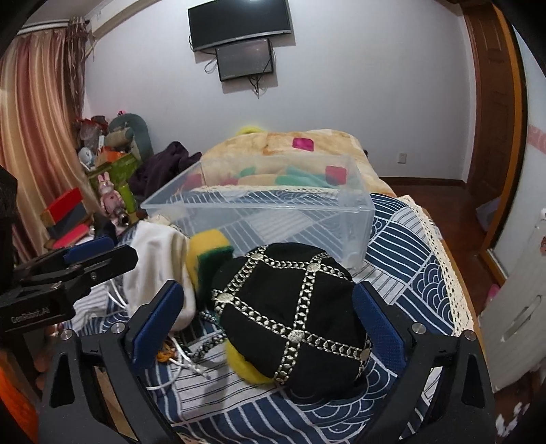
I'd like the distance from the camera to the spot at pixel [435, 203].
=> That's 1329 mm.
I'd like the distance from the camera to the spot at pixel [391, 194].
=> That's 476 mm.
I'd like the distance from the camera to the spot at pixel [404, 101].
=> That's 1187 mm.
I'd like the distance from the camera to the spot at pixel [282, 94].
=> That's 1315 mm.
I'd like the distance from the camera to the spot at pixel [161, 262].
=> That's 158 mm.
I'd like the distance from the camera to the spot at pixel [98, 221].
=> That's 654 mm.
